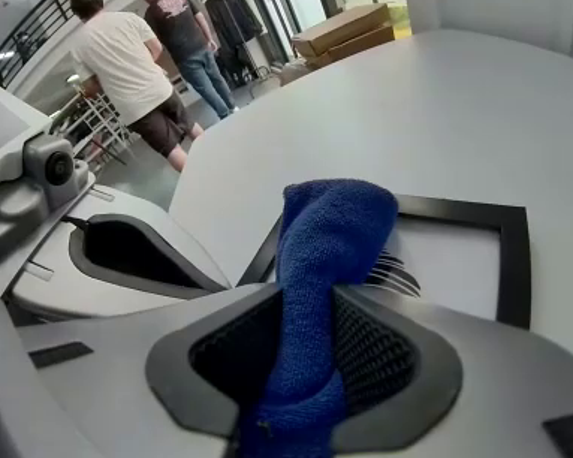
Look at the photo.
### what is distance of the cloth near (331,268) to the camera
4.2 in.

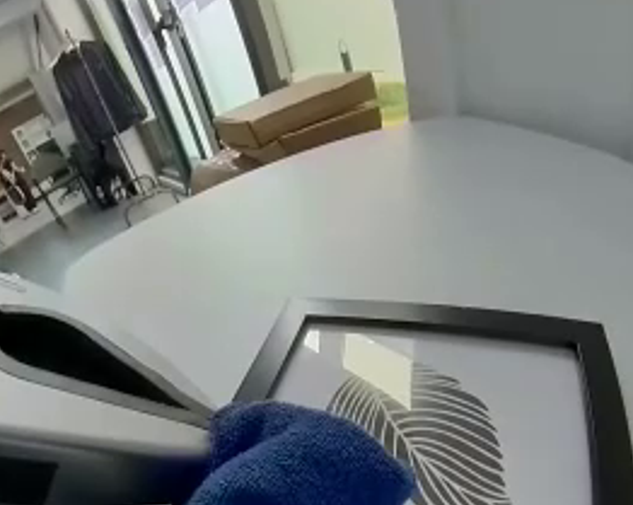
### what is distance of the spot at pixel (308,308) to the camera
7.7 in.

